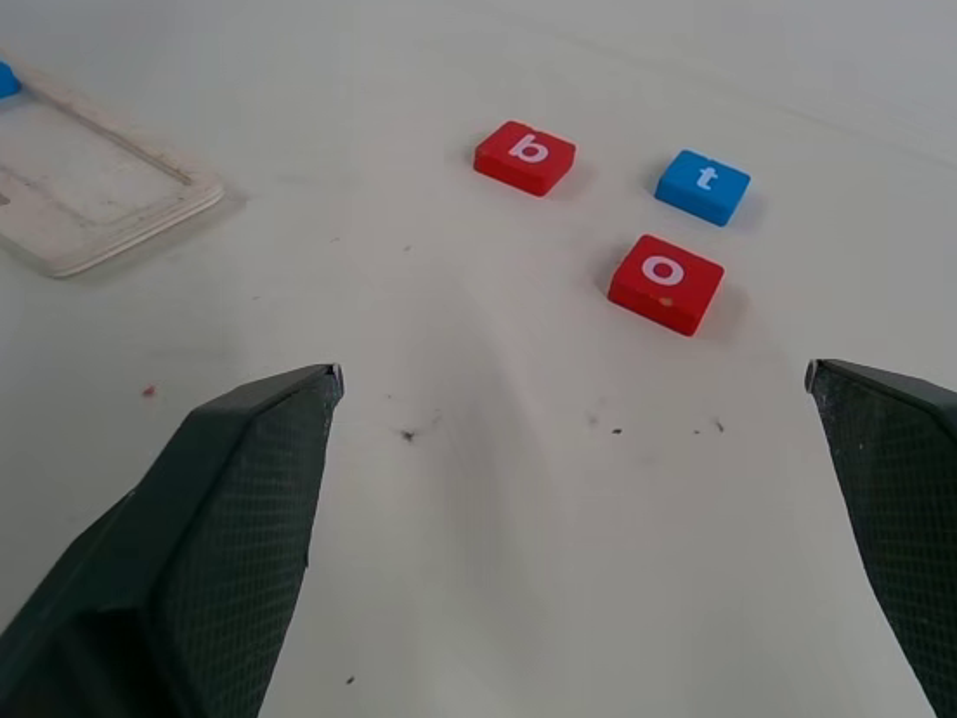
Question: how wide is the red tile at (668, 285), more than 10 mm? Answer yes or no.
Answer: Yes

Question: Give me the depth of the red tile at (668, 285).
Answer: Approximately 22 cm

